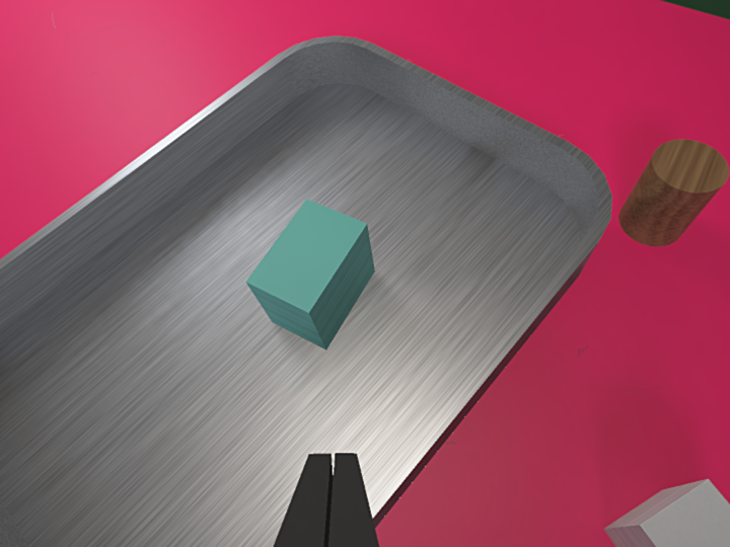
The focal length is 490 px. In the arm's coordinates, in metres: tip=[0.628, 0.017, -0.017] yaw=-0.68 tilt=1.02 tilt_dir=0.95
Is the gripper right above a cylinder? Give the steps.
Cylinder: pixel (672, 191)
Where the gripper would land if it went straight down: (358, 491)
Offset right in the image ≈ 0.141 m
Offset up in the image ≈ 0.114 m
Image right, in the arm's axes = (cos(yaw), sin(yaw)) = (cos(-0.68), sin(-0.68)) = (0.778, -0.629)
Image up, in the arm's axes = (-sin(yaw), cos(yaw)) = (0.629, 0.778)
Move = offset right × image right + offset up × image up = 0.141 × (0.778, -0.629) + 0.114 × (0.629, 0.778) = (0.181, 0.000) m
Target = tip + move = (0.628, 0.017) + (0.181, 0.000) = (0.809, 0.017) m
Distance to move = √(0.181² + 0.000²) = 0.181 m
Lined up (within 0.02 m)? 0.181 ≥ 0.02, so no
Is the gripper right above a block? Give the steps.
Block: pixel (314, 272)
Where the gripper would land if it went straight down: (358, 491)
Offset right in the image ≈ -0.014 m
Offset up in the image ≈ 0.080 m
Image right, in the arm's axes = (cos(yaw), sin(yaw)) = (cos(-0.68), sin(-0.68)) = (0.778, -0.629)
Image up, in the arm's axes = (-sin(yaw), cos(yaw)) = (0.629, 0.778)
Move = offset right × image right + offset up × image up = -0.014 × (0.778, -0.629) + 0.080 × (0.629, 0.778) = (0.039, 0.071) m
Target = tip + move = (0.628, 0.017) + (0.039, 0.071) = (0.667, 0.088) m
Distance to move = √(0.039² + 0.071²) = 0.081 m
Lined up (within 0.02 m)? 0.081 ≥ 0.02, so no
